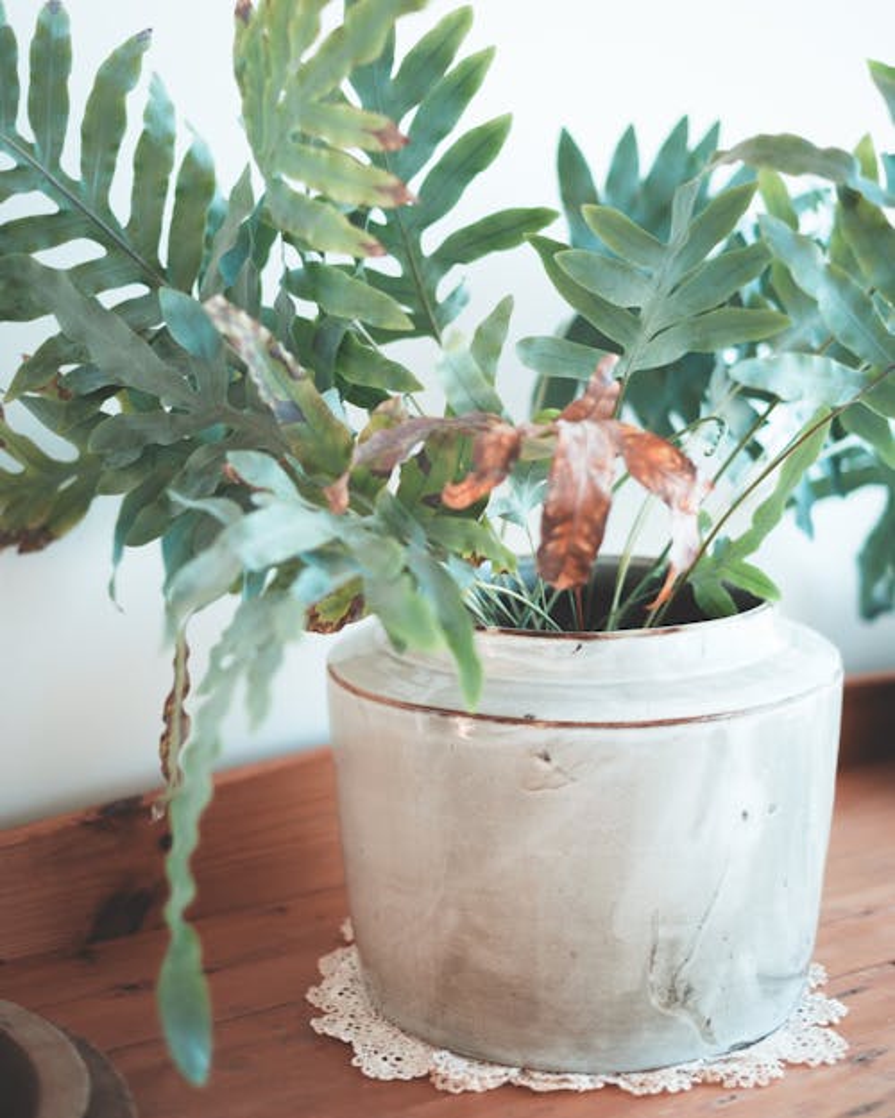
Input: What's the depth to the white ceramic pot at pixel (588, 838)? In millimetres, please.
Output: 800mm
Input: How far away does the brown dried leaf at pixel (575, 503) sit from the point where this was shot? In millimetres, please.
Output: 708mm
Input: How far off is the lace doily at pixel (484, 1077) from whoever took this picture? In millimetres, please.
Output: 838mm
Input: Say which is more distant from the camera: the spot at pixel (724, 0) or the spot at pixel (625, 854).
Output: the spot at pixel (724, 0)
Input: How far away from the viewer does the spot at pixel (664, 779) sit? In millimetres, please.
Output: 797mm
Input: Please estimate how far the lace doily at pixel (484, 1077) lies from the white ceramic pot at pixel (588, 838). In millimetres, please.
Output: 114mm
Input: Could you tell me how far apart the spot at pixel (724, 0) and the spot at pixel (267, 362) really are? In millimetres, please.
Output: 534mm
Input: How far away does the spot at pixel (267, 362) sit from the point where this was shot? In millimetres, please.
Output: 747mm
